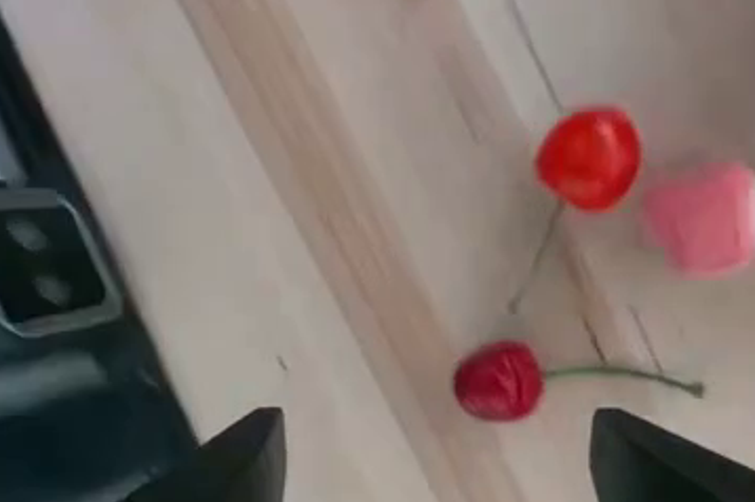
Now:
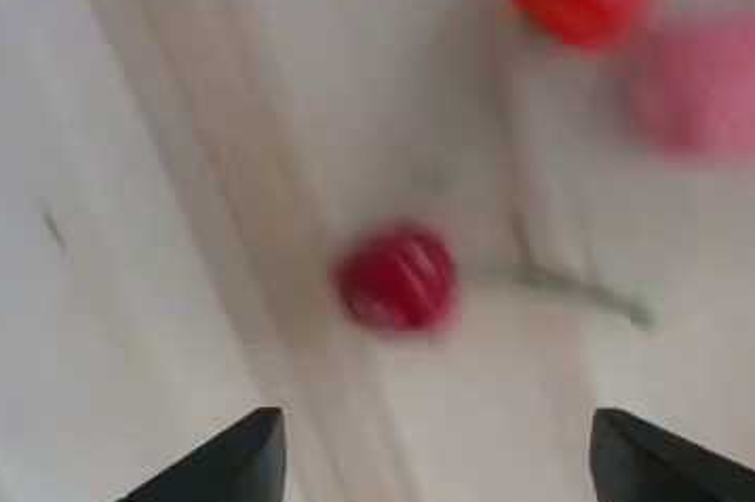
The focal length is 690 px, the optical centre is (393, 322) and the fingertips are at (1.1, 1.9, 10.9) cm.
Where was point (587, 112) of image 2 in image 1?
[625, 247]
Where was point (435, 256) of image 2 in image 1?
[521, 362]
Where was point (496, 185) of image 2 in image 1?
[572, 306]
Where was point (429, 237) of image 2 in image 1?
[515, 349]
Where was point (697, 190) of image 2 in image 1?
[718, 293]
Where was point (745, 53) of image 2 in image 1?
[706, 200]
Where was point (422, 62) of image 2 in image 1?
[502, 230]
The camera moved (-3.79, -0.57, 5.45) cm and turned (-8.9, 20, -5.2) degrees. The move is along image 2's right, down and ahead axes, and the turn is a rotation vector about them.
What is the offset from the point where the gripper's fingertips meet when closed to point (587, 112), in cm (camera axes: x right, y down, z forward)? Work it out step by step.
Match in image 1: (625, 247)
Lens distortion: small
With the camera's turn undone = (625, 247) rotated by (8.9, -20, 5.2) degrees = (389, 152)
Parallax in x = 389 − 587 = -198 px
Pixels from centre = 389 − 393 = -4 px
Depth = (focal length × move right − pixels from centre × move ahead) / parallax = (690 × (-3.79) − (-4) × 5.45) / (-198) = (-2615.1 − (-21.8)) / (-198) = -2593.3 / (-198) = 13.1 cm
Right of the camera = (x − centre x) × depth / focal length = (587 − 393) × 13.1 / 690 = 3.7 cm
Down from the camera = (y − centre y) × depth / focal length = (112 − 322) × 13.1 / 690 = -4.0 cm
Offset = (right, down, depth) − fingertips = (3.7, -4.0, 13.1) − (1.1, 1.9, 10.9) = (2.6, -5.9, 2.2) cm
Between the fingers? no
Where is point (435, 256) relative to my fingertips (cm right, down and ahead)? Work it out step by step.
Match in image 1: (521, 362)
Lens distortion: small
With the camera's turn undone = (521, 362) rotated by (8.9, -20, 5.2) degrees = (278, 254)
Parallax in x = 278 − 435 = -157 px
Pixels from centre = 278 − 393 = -115 px
Depth = (focal length × move right − pixels from centre × move ahead) / parallax = (690 × (-3.79) − (-115) × 5.45) / (-157) = (-2615.1 − (-626.75)) / (-157) = -1988.35 / (-157) = 12.7 cm
Right of the camera = (x − centre x) × depth / focal length = (435 − 393) × 12.7 / 690 = 0.8 cm
Down from the camera = (y − centre y) × depth / focal length = (256 − 322) × 12.7 / 690 = -1.2 cm
Offset = (right, down, depth) − fingertips = (0.8, -1.2, 12.7) − (1.1, 1.9, 10.9) = (-0.3, -3.1, 1.8) cm
Between the fingers? no
